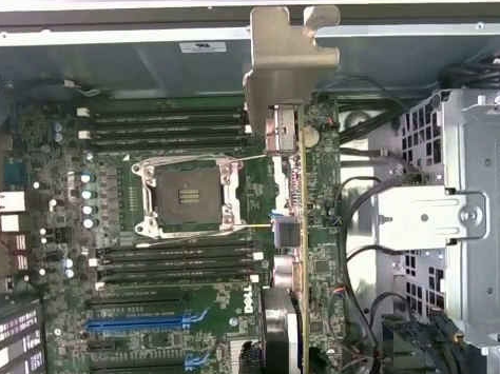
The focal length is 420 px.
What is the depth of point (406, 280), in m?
0.406
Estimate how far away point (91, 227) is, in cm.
38.3
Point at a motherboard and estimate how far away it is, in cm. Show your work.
Pixel: (162, 208)
Edge pixels: (21, 272), (336, 251)
Size in the image = √((336 - 21)² + (272 - 251)²) = 316 px
Real size ≈ 29.3 cm
Depth = focal length × real size / size in the image = 420 × 29.3 / 316 = 38.9 cm
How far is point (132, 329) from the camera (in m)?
0.391
